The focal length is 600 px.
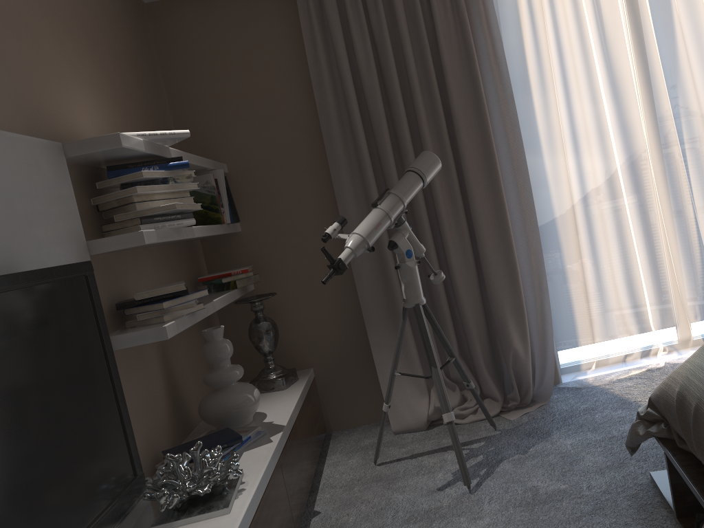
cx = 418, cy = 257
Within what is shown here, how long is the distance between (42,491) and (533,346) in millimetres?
2505

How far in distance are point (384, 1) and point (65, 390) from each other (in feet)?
8.27

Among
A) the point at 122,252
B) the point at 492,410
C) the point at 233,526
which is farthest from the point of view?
the point at 492,410

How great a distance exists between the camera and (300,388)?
3017mm

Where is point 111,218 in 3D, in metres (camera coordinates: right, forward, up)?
(-1.14, 2.25, 0.15)

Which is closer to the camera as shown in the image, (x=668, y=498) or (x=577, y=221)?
(x=668, y=498)

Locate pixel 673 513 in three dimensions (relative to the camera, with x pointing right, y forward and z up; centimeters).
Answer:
(83, 198, -84)

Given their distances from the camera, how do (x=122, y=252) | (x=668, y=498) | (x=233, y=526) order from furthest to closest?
(x=122, y=252)
(x=668, y=498)
(x=233, y=526)

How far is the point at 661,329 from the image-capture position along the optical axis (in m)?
3.48

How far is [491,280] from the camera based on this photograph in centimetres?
318

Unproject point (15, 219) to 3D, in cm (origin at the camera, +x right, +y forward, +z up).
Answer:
(-109, 164, 10)

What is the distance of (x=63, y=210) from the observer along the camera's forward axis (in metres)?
1.89

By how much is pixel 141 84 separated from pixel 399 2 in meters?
1.35

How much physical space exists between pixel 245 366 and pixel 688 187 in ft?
8.74

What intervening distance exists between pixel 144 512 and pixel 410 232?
1450 mm

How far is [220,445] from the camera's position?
2.24m

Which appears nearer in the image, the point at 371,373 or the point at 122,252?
the point at 122,252

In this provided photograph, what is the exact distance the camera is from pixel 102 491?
1534 millimetres

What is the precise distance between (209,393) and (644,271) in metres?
2.41

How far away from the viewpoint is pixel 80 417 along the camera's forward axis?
1504 millimetres

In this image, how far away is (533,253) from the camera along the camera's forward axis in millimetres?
3266

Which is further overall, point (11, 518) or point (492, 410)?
point (492, 410)

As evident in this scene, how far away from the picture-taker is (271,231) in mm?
3340
